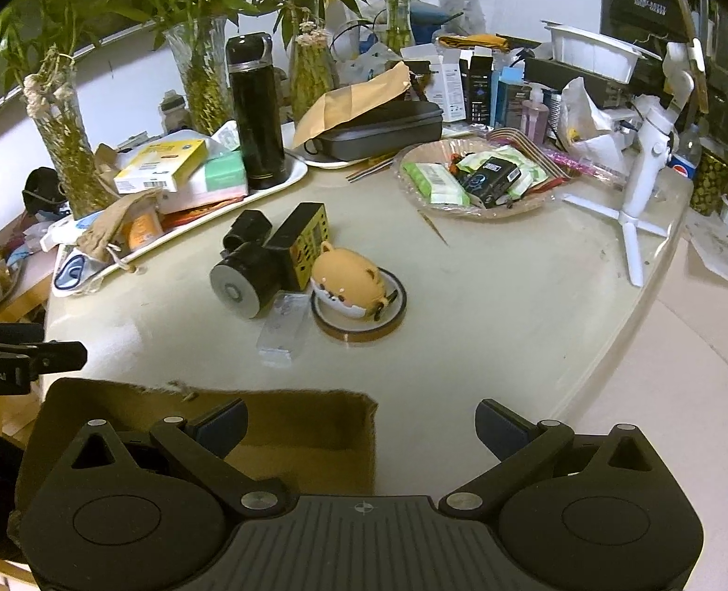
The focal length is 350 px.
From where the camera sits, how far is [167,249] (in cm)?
41.4

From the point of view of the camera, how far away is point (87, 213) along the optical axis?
445 millimetres

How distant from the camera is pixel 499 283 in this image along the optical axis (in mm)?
336

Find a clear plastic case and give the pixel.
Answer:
[282,332]

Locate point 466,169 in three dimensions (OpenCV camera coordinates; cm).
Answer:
(15.2, -18.9, 48.3)

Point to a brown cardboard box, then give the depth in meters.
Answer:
(293, 441), 0.207 meters

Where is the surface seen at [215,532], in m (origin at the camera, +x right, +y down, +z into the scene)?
(-0.024, 0.038, 0.043)

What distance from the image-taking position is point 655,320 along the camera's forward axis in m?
0.311

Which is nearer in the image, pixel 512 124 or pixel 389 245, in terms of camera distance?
pixel 389 245

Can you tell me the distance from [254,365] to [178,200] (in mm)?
299

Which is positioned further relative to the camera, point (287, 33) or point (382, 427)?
point (287, 33)

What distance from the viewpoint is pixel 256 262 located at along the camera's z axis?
0.946 ft

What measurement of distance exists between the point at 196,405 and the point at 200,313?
0.543ft

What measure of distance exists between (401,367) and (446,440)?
7.0cm

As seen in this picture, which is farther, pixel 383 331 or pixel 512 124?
pixel 512 124

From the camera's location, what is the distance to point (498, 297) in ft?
1.061

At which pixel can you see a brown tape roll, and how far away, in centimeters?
(363, 326), 29.0 centimeters

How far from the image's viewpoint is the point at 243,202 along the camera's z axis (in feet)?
1.462

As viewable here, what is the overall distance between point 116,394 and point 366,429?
162 mm

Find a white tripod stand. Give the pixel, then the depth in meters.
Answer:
[641,189], 0.336 meters

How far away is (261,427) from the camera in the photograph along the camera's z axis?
7.74 inches
